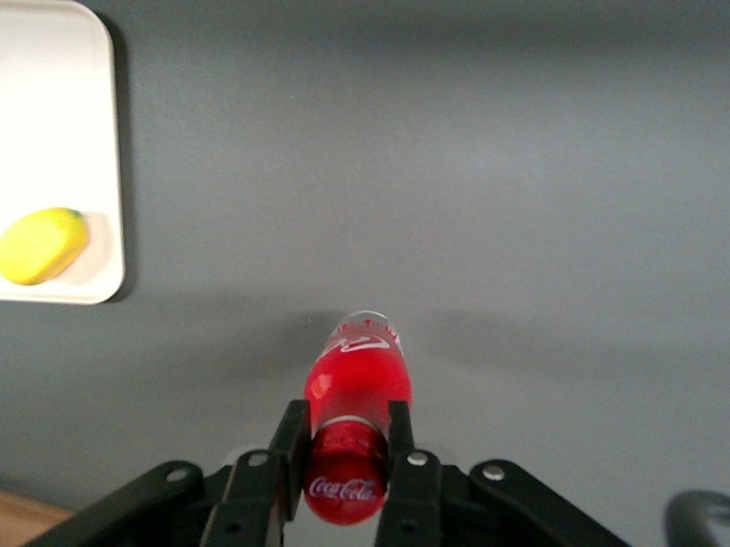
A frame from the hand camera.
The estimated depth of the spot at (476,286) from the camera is 0.42 meters.
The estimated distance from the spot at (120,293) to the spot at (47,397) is 0.14 meters.
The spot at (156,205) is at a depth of 0.41 meters.
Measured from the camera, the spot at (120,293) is 0.42 meters away.
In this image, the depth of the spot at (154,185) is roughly 0.41 meters.
